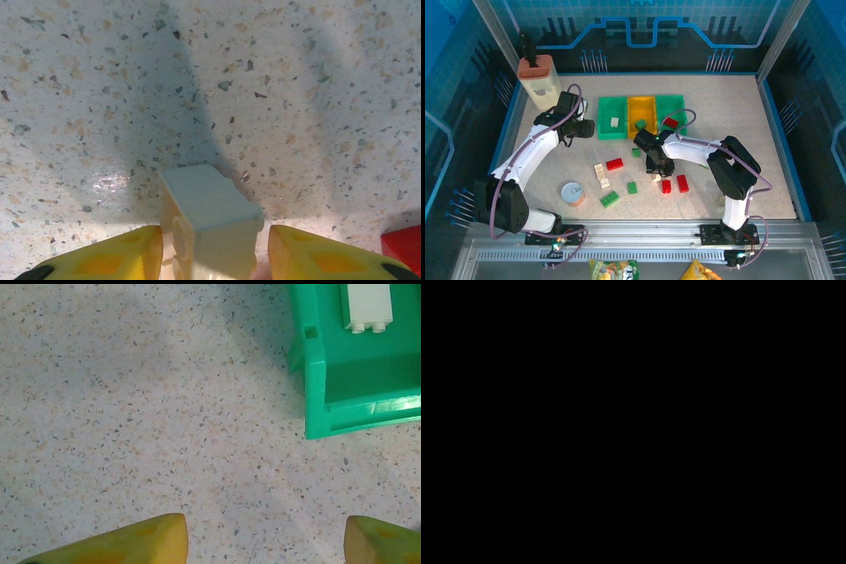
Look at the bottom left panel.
Which way and how far, on each of its three axes, should the hand travel to reach the sorted cream brick at 367,301?
a: left by 7 centimeters / up by 4 centimeters / forward by 18 centimeters
b: right by 7 centimeters / down by 4 centimeters / forward by 18 centimeters
c: right by 7 centimeters / up by 4 centimeters / forward by 18 centimeters
d: left by 7 centimeters / down by 4 centimeters / forward by 18 centimeters
Answer:
c
